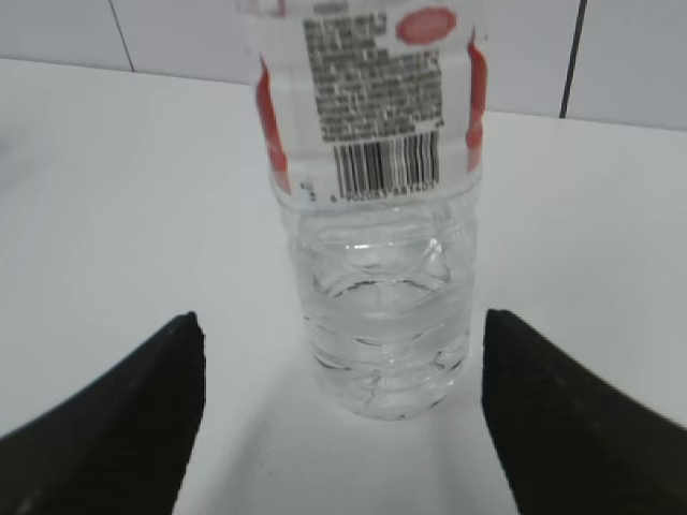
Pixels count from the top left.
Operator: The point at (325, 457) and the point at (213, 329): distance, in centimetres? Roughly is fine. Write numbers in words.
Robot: nine centimetres
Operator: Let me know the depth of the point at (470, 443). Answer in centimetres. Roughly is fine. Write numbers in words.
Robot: twenty centimetres
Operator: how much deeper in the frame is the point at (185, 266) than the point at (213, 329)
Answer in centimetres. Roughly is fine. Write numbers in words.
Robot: four centimetres
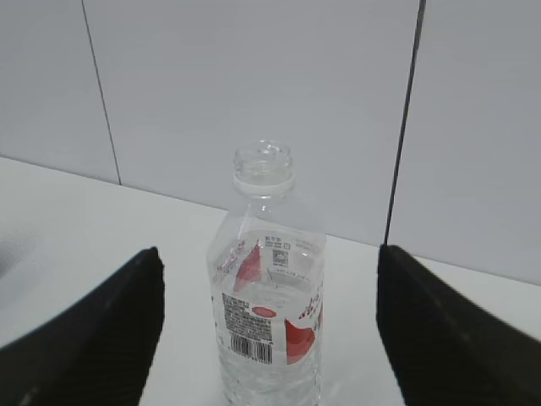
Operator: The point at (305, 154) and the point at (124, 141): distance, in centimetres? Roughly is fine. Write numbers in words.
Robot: twenty-eight centimetres
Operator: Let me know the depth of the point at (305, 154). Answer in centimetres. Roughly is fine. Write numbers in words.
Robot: forty-nine centimetres
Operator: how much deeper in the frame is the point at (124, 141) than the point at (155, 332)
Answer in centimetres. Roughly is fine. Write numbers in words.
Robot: forty-nine centimetres
